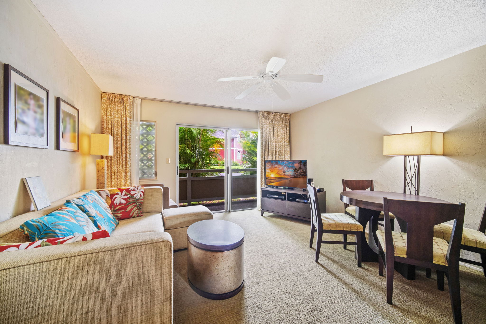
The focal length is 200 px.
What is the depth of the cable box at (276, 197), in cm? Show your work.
Endpoints: (266, 195), (284, 197)
Actual span ≈ 40.7 cm
Span in the image = sqrt((284 - 266)^2 + (197 - 195)^2) = 18 px
Depth = focal length * actual span / span in the image = 200 * 40.7 / 18 = 452.2 cm
